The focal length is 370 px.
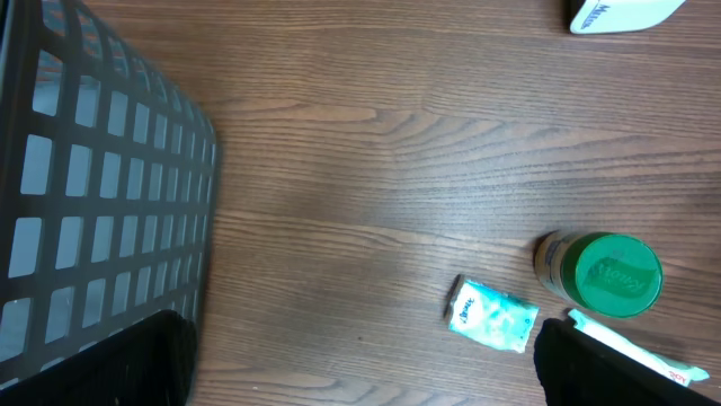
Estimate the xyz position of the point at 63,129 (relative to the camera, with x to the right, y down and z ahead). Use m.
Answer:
(-0.139, -0.035, 0.168)

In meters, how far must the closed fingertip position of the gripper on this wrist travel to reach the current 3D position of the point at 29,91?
0.165

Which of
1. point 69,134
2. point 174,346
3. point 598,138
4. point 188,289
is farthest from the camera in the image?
point 598,138

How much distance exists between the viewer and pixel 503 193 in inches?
14.67

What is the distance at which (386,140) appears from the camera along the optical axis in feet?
1.259

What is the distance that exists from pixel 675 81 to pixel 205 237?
0.500 m

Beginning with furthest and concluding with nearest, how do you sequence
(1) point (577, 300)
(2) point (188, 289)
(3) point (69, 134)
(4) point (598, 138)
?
1. (4) point (598, 138)
2. (2) point (188, 289)
3. (1) point (577, 300)
4. (3) point (69, 134)

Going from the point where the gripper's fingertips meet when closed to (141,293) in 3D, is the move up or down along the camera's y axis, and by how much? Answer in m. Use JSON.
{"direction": "down", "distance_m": 0.029}

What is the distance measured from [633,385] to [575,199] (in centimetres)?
35.0

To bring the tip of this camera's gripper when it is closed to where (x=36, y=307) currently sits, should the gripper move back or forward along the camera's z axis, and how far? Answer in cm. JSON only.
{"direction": "forward", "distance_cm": 6.8}

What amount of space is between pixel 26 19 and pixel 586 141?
42.4cm

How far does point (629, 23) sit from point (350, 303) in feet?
1.270

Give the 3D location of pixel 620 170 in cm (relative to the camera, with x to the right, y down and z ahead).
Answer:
(25.9, -3.4, 36.4)

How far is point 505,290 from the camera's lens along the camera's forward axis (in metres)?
0.370

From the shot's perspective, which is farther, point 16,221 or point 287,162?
point 287,162

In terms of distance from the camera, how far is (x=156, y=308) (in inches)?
10.86

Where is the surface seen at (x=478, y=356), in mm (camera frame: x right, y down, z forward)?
(118, 155, 370)

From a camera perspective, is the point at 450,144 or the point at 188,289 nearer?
the point at 188,289

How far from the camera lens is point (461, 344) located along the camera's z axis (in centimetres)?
37.2

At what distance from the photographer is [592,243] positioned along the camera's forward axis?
11.21 inches

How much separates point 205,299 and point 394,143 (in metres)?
0.263

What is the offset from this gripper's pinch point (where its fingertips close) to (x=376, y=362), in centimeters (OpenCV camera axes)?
(1.6, 13.0, 28.3)

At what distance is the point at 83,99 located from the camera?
18.0cm

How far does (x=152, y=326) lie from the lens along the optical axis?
0.271 feet

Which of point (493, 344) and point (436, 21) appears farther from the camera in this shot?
point (436, 21)

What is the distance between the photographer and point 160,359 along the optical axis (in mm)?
85

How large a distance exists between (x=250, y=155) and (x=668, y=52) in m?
0.441
